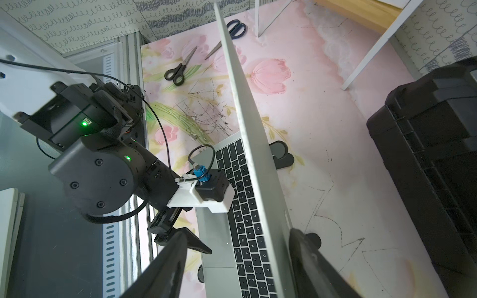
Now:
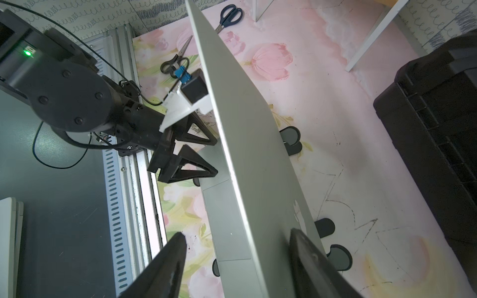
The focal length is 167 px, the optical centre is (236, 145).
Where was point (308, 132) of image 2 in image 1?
[301, 147]
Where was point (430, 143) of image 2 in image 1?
[417, 166]
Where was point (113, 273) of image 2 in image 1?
[101, 271]
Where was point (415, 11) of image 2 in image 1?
[412, 36]
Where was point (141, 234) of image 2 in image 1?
[132, 234]
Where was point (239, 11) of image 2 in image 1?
[243, 26]
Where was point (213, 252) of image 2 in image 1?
[199, 258]
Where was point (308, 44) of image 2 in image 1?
[307, 61]
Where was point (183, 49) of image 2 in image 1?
[187, 58]
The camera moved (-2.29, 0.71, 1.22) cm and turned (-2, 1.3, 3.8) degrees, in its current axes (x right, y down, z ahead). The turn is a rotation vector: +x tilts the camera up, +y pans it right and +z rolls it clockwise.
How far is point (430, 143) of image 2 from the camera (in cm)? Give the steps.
In image 1: (417, 166)
Lens distortion: small
Corrected for the turn = (417, 166) rotated by (2, -1.3, -3.8) degrees = (409, 148)
Parallax in x = 409 - 430 = -21 px
Pixels from centre = 409 - 236 = 173 px
Depth = (focal length * move right - pixels from centre * move ahead) / parallax = (167 * (-2.29) - 173 * 1.22) / (-21) = (-382.43 - 211.06) / (-21) = -593.49 / (-21) = 28.3 cm
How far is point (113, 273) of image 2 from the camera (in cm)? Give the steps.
In image 1: (101, 271)
Lens distortion: small, but non-square pixels can throw off triangulation
Depth ~ 36.5 cm
